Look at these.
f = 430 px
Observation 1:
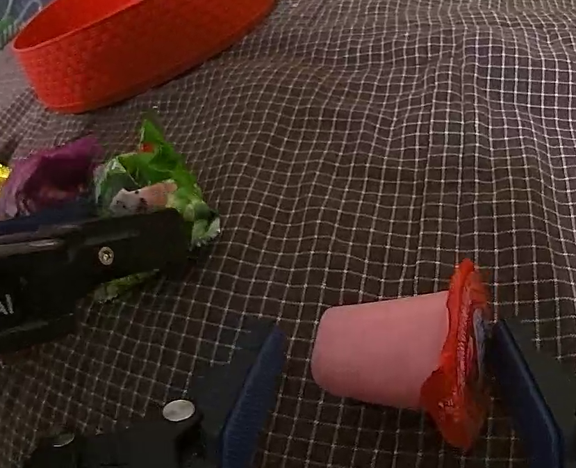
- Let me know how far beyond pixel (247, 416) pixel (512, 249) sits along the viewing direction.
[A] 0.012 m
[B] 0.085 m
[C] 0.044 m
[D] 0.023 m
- C
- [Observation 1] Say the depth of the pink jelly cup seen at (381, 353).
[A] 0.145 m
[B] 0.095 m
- B
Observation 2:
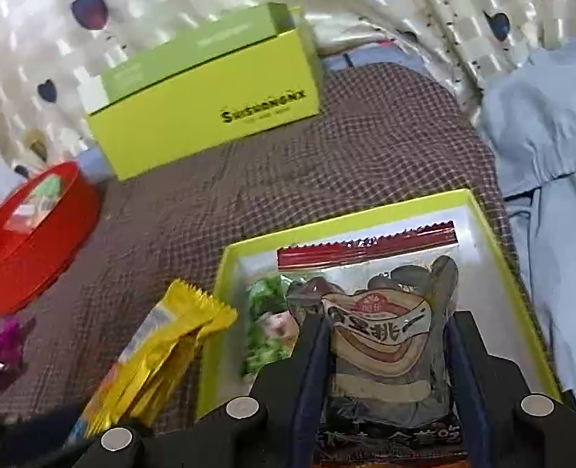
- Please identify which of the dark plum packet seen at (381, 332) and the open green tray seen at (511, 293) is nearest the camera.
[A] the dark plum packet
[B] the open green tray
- A
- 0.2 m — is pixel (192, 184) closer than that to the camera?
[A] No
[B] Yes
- A
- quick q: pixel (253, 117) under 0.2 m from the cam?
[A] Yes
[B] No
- B
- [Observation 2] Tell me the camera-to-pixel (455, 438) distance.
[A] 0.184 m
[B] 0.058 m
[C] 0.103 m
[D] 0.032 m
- C
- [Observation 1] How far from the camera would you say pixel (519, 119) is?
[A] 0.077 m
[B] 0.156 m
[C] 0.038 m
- B
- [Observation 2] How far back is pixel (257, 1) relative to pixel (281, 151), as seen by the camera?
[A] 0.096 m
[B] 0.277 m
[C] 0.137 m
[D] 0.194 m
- C
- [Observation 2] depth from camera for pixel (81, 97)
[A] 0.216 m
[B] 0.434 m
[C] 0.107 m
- B
